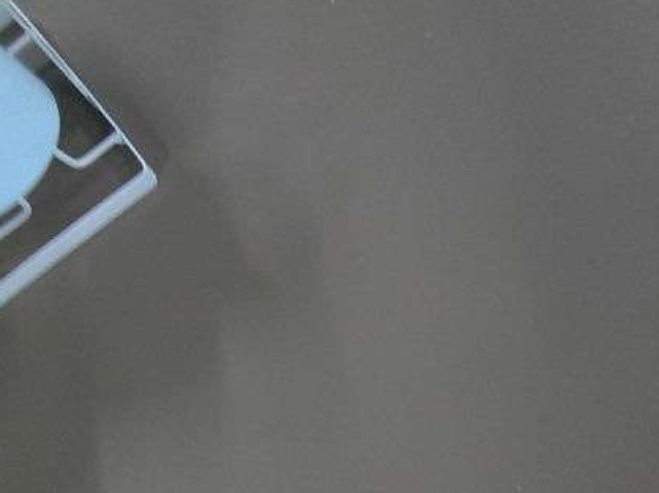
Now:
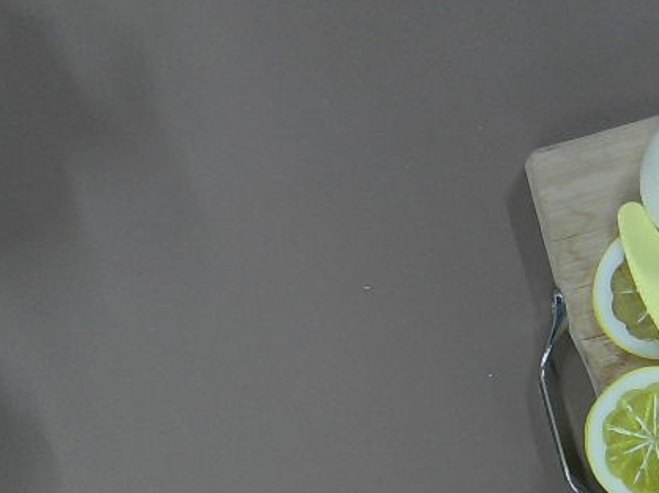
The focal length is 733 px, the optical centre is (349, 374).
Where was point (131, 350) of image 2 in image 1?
out of view
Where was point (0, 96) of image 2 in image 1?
[162, 247]
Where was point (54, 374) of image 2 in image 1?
out of view
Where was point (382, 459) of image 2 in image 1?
out of view
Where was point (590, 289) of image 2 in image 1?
out of view
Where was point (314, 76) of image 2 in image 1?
[482, 269]
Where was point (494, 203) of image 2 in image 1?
out of view
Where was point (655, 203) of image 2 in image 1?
out of view
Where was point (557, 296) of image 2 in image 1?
out of view
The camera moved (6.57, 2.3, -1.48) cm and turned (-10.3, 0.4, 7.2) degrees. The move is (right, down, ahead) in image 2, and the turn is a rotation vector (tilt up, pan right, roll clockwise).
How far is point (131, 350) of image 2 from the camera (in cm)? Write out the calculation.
Same point in image 1: out of view, so can't triangulate
Estimated depth ≈ 35.5 cm
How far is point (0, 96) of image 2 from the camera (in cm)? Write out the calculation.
Same point in image 1: (162, 247)
Lens distortion: small
Without the rotation = (162, 247) rotated by (10.3, -0.4, -7.2) degrees = (124, 132)
Shift in x = 124 - 0 = 124 px
Pixels from centre = 124 - 349 = -225 px
Depth = (focal length · move right - pixels from centre · move ahead) / shift = (733 · 6.57 - (-225) · (-1.48)) / 124 = (4815.81 - 333) / 124 = 4482.81 / 124 = 36.2 cm
